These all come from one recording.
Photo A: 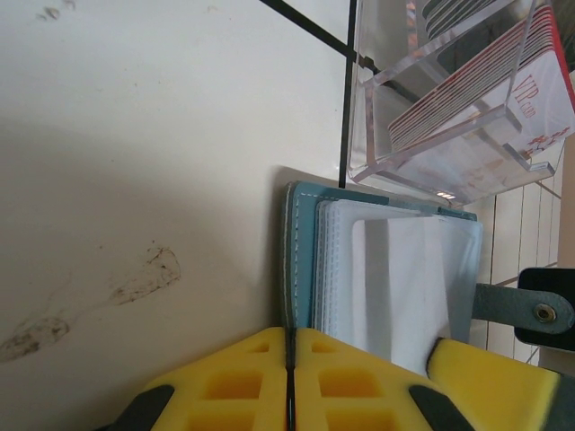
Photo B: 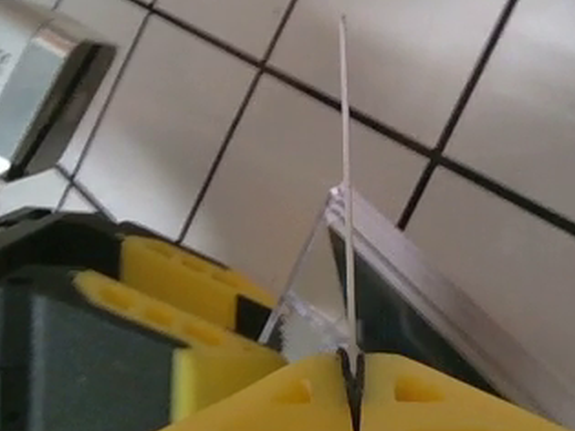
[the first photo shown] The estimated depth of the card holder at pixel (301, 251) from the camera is 9.4 cm.
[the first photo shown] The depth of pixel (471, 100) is 10.6 cm.
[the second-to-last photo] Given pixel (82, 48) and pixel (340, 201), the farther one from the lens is pixel (340, 201).
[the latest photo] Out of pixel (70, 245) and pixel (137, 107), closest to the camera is pixel (70, 245).
